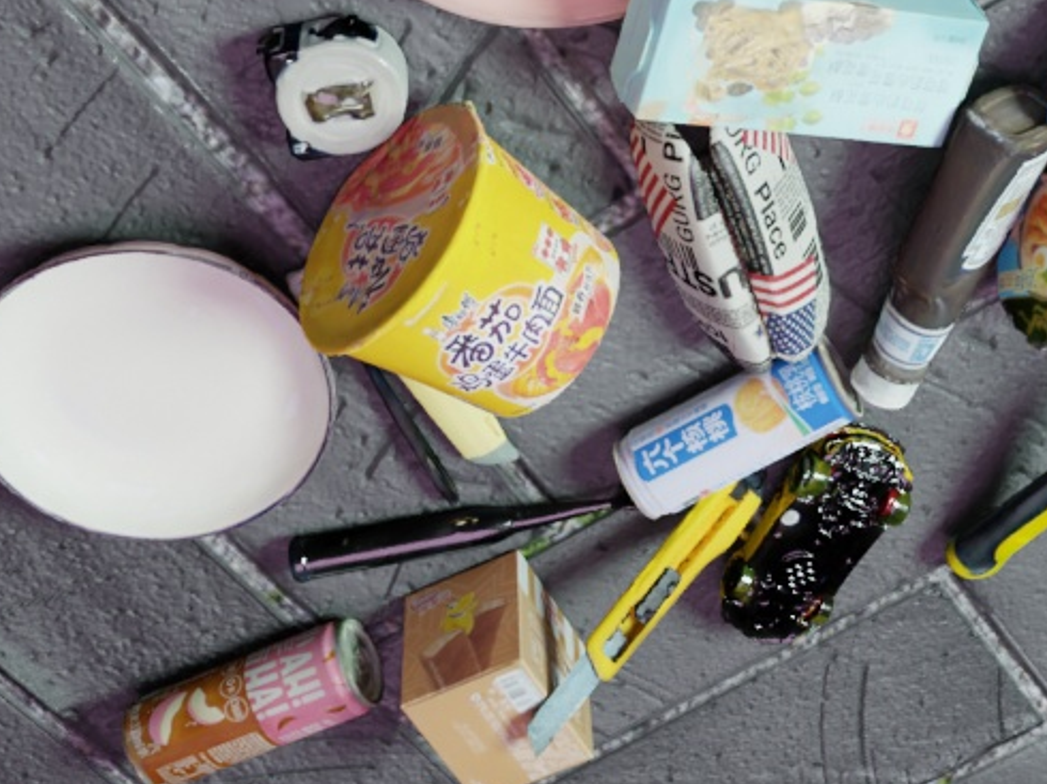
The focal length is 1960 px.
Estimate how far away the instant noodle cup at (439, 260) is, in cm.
98.2
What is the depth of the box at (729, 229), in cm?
103.1
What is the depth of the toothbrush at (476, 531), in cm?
113.2
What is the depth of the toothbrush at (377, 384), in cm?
107.8
